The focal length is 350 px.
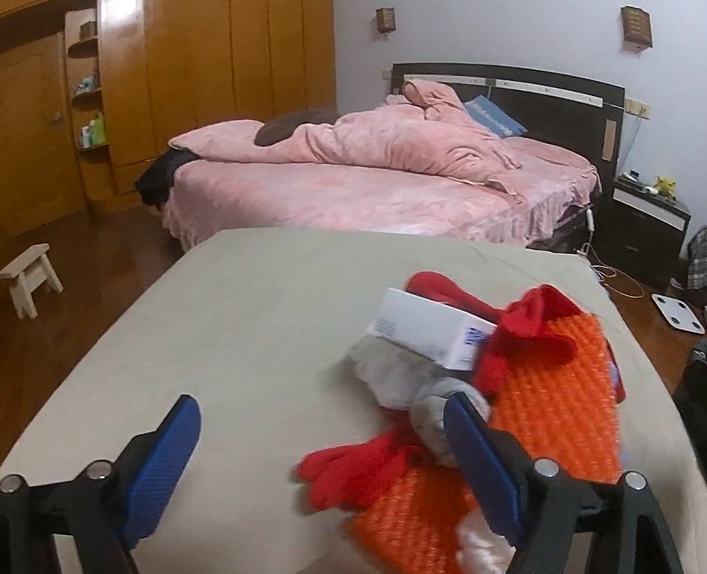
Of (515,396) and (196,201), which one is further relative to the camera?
(196,201)

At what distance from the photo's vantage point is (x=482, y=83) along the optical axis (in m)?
2.119

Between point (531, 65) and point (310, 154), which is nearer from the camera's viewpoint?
point (310, 154)

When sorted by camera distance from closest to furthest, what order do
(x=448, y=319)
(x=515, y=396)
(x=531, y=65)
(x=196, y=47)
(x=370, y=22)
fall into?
(x=515, y=396)
(x=448, y=319)
(x=531, y=65)
(x=196, y=47)
(x=370, y=22)

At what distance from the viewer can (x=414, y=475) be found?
173mm

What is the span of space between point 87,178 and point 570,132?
373.5 cm

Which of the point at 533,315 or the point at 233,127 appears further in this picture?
the point at 233,127

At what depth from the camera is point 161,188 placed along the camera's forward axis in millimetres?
1473

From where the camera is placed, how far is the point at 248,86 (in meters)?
2.746

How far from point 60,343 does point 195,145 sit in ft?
3.600

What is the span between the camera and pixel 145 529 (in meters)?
0.057

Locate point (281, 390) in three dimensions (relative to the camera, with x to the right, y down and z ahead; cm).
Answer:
(-5.3, 7.8, 25.1)

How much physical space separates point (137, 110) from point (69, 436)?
9.781 ft

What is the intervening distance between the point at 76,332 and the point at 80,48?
2.576 m

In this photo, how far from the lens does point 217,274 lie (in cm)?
40.9

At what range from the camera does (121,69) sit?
194.0 cm

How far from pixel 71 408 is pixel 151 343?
104 mm

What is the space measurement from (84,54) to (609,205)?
3936 millimetres

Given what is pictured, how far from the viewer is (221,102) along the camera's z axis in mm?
2665

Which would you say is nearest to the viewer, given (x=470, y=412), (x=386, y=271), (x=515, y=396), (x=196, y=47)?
(x=470, y=412)

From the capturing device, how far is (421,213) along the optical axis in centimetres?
77.0

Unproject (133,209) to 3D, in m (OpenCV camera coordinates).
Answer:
(-1.842, -0.687, 2.499)

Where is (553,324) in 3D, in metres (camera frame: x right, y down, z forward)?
(0.120, 0.021, 0.185)
